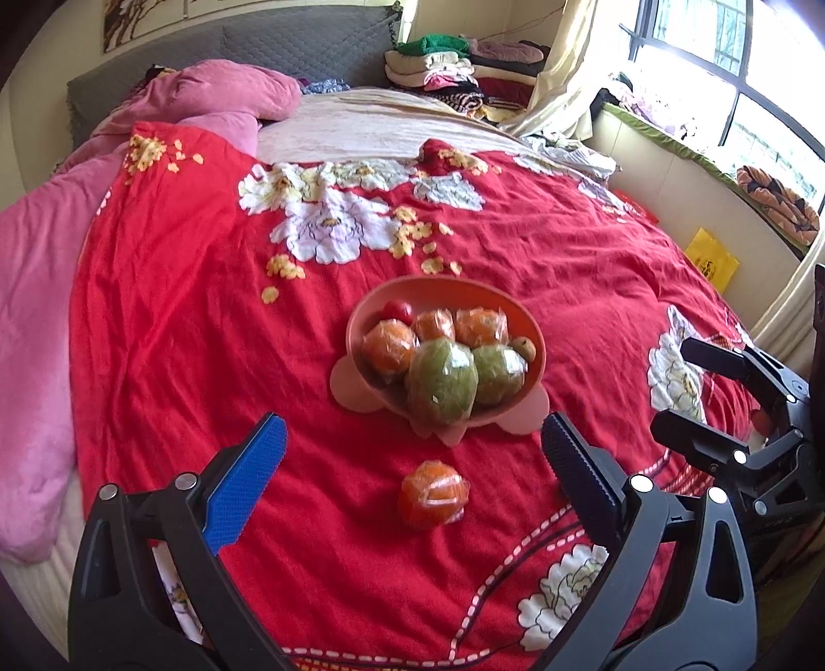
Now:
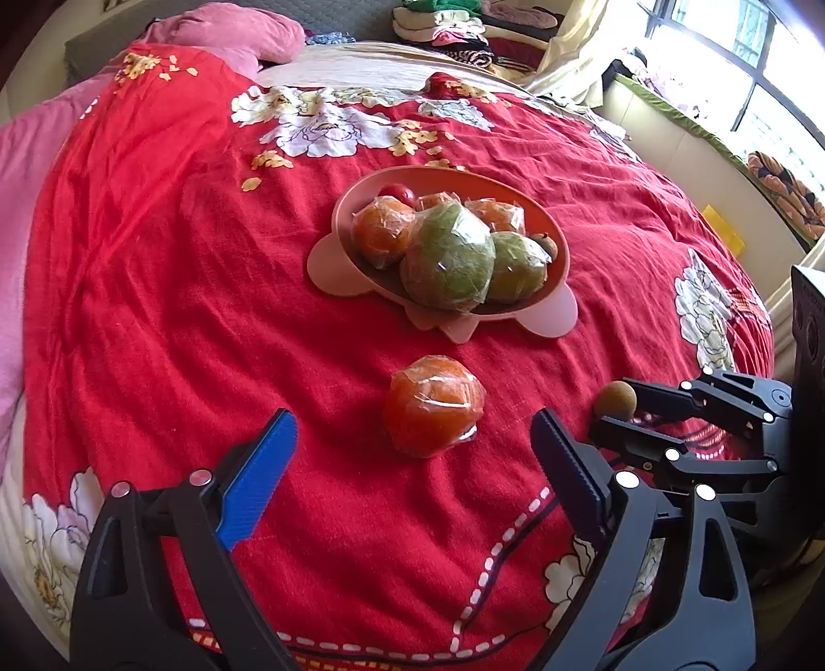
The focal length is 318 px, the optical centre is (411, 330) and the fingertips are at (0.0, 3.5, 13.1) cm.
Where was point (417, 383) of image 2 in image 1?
[419, 491]
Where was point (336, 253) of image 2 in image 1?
[353, 376]
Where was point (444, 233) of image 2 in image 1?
[437, 372]
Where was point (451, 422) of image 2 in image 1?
[444, 510]
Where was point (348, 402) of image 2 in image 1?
[371, 493]
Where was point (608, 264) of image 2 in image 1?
[583, 353]
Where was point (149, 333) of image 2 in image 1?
[202, 437]
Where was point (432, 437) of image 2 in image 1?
[432, 519]
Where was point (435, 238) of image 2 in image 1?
[430, 377]
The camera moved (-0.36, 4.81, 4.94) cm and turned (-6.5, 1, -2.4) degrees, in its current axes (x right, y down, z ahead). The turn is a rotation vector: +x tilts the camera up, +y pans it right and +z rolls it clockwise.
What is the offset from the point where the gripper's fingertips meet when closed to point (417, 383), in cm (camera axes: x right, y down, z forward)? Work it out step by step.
Same point in image 1: (419, 491)
Lens distortion: too large to triangulate
Estimated depth ≈ 11.5 cm
Right of the camera = (x − centre x) × depth / focal length = (417 − 411) × 11.5 / 318 = 0.2 cm
Down from the camera = (y − centre y) × depth / focal length = (383 − 330) × 11.5 / 318 = 1.9 cm
Offset = (right, down, depth) − fingertips = (0.2, 1.9, 11.5) − (0.0, 3.5, 13.1) = (0.2, -1.6, -1.6) cm
Between the fingers? no
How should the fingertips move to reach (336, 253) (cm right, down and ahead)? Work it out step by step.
Same point in image 1: (353, 376)
Lens distortion: small
Without the rotation = (353, 376) rotated by (6.5, -1, 2.4) degrees = (347, 337)
Shift in y = 337 − 253 = 84 px
Pixels from centre = 337 − 330 = 7 px
Depth = (focal length × move down − pixels from centre × move ahead) / shift = (318 × 4.81 − 7 × 4.94) / 84 = (1529.58 − 34.58) / 84 = 1495 / 84 = 17.8 cm
Right of the camera ≈ -4.4 cm
Down from the camera ≈ -4.5 cm
Offset = (right, down, depth) − fingertips = (-4.4, -4.5, 17.8) − (0.0, 3.5, 13.1) = (-4.4, -8.0, 4.7) cm
Between the fingers? no
